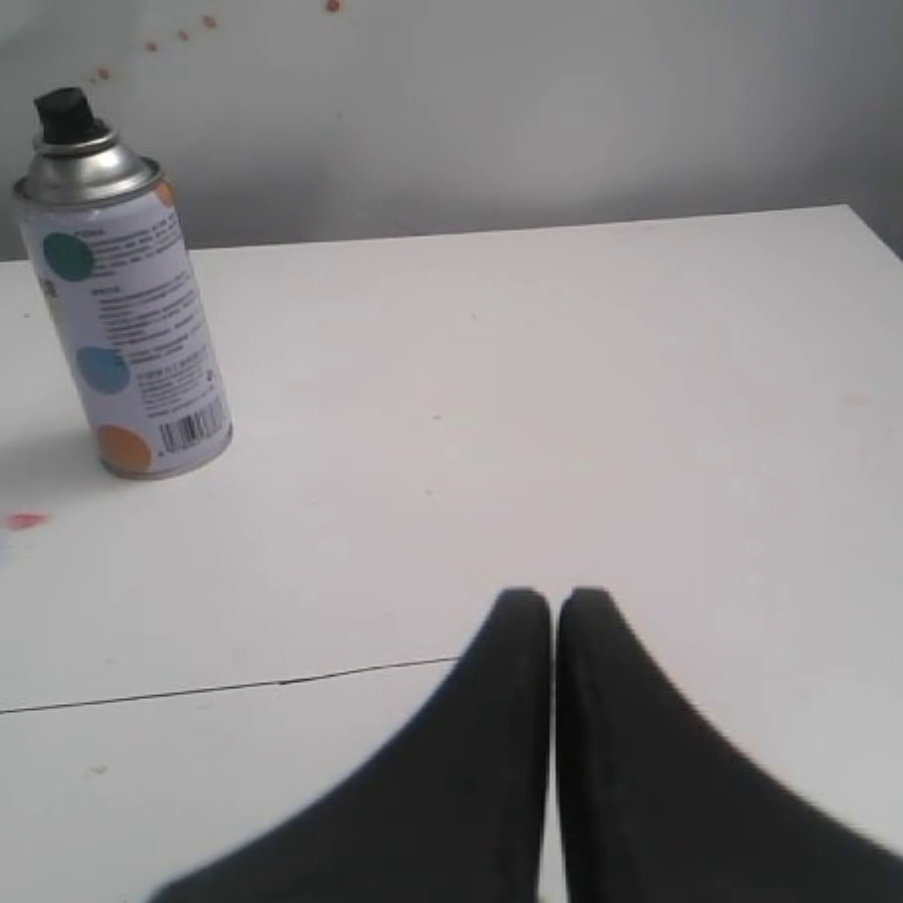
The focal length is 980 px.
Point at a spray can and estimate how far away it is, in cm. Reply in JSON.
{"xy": [122, 324], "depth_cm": 41.2}
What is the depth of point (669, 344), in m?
0.55
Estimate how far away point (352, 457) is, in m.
0.47
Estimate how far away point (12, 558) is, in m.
0.41
